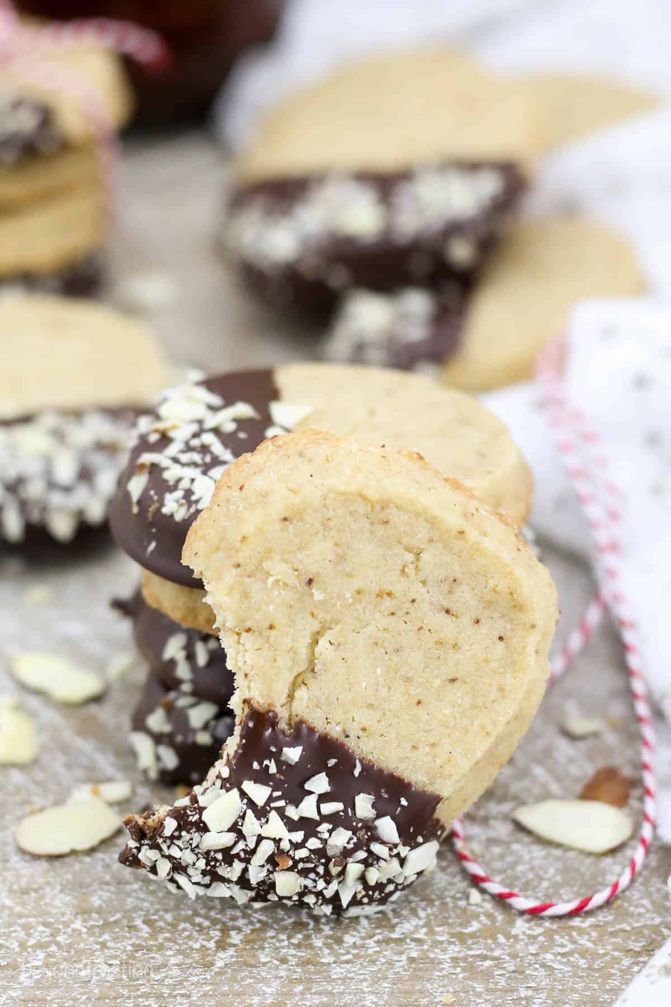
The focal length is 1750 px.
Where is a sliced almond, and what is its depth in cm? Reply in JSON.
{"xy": [576, 824], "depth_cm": 23.9}
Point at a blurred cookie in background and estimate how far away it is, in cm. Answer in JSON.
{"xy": [490, 307], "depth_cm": 35.2}
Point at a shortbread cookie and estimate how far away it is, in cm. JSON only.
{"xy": [351, 673], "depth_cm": 21.2}
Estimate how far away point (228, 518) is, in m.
0.209
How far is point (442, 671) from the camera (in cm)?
21.3
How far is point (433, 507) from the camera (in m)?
0.209
